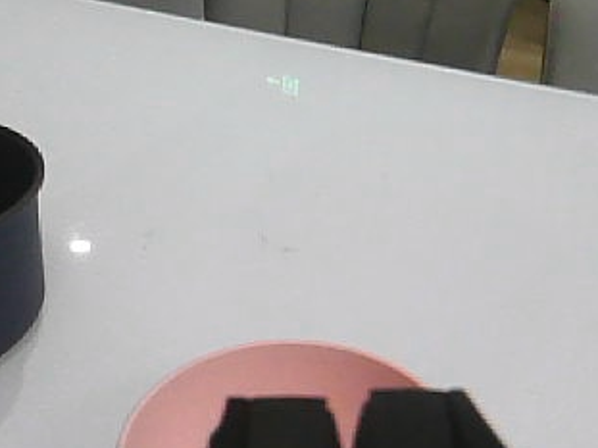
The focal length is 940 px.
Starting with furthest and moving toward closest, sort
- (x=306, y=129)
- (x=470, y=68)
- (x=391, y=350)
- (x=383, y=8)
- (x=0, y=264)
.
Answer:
(x=383, y=8)
(x=470, y=68)
(x=306, y=129)
(x=391, y=350)
(x=0, y=264)

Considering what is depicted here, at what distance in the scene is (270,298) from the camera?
561 millimetres

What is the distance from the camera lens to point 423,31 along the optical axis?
138.9 centimetres

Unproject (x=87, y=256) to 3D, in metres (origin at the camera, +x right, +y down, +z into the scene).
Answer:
(-0.131, 0.020, 0.592)

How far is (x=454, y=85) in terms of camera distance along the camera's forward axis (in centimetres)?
88.6

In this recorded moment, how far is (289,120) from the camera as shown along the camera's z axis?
0.797 meters

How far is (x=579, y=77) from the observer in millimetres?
1233

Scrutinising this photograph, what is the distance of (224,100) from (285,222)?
21.9 centimetres

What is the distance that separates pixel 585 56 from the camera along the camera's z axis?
48.12 inches

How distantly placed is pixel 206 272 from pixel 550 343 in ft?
0.686

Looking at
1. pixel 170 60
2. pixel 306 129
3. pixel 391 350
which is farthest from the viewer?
pixel 170 60

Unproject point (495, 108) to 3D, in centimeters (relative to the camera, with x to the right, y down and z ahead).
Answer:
(17.5, -10.3, 83.8)

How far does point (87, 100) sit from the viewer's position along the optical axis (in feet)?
2.673

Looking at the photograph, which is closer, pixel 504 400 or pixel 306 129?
pixel 504 400

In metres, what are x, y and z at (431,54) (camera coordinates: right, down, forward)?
(0.195, -0.248, 1.378)

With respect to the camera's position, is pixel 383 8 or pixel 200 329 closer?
pixel 200 329

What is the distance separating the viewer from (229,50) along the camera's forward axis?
942 millimetres

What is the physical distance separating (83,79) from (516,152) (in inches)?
15.24

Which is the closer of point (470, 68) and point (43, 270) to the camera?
point (43, 270)

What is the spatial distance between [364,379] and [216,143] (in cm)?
35.6

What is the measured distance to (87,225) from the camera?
62.6 centimetres

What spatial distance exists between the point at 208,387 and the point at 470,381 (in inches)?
6.23

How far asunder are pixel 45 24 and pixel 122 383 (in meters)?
0.593
